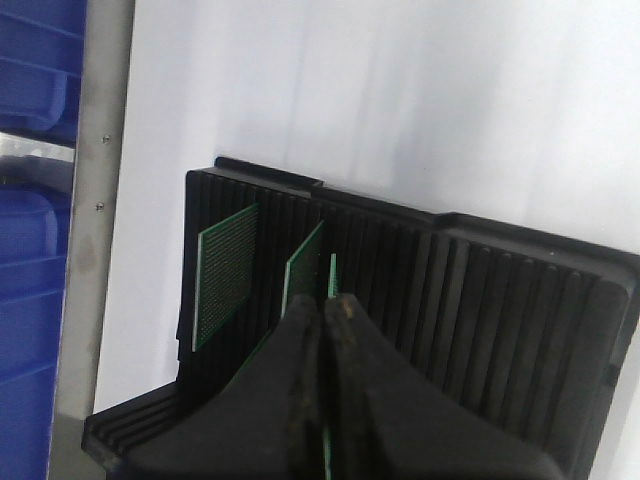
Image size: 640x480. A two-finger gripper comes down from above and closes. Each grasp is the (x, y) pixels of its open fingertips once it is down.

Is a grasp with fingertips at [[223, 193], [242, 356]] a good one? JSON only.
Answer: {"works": true}

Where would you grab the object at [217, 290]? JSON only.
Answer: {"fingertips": [[226, 340], [235, 205]]}

